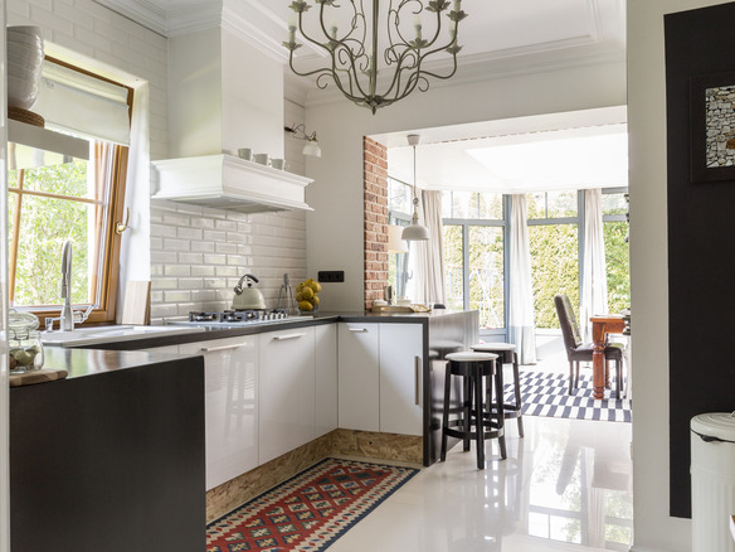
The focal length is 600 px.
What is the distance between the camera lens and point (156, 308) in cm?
335

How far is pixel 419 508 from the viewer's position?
3.14 metres

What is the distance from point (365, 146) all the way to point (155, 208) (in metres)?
1.89

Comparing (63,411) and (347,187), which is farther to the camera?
(347,187)

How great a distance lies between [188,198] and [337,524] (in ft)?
6.23

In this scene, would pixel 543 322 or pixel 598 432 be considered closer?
pixel 598 432

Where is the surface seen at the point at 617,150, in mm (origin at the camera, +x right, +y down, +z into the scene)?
(2889, -1447, 6923)

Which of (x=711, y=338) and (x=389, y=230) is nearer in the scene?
(x=711, y=338)

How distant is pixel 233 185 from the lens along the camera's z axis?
3360 mm

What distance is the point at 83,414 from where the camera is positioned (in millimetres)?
1344

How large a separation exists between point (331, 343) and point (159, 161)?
5.12ft

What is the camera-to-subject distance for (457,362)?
12.8 feet

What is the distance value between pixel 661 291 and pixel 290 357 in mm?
2019

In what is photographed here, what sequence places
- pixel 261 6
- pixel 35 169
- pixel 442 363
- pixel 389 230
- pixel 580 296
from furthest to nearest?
pixel 580 296 → pixel 389 230 → pixel 442 363 → pixel 261 6 → pixel 35 169

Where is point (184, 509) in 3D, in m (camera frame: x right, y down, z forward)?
(-0.50, 0.63, 1.64)

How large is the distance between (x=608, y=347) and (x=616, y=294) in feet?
9.14

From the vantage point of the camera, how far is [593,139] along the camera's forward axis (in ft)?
21.3

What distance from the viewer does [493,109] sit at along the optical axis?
14.3ft

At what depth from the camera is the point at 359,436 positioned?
409 centimetres

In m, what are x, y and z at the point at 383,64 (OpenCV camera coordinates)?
(0.11, -1.52, 4.34)

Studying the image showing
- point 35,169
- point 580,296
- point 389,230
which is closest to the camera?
point 35,169

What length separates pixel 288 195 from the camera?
12.9ft

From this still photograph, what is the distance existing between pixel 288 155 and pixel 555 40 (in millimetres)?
2078
